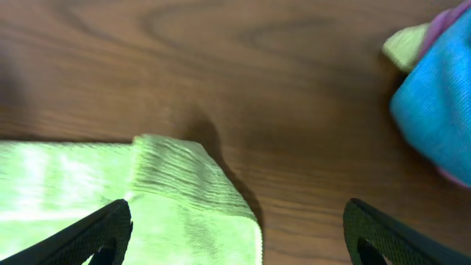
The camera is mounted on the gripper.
A puck slides from the green cloth located at x=62, y=179 horizontally toward the left border of the image. Will it go over the image's central vertical line? no
If the camera swivels sideways, in which direction, left or right, does the purple cloth located at x=450, y=15 get centred before it is lost? right
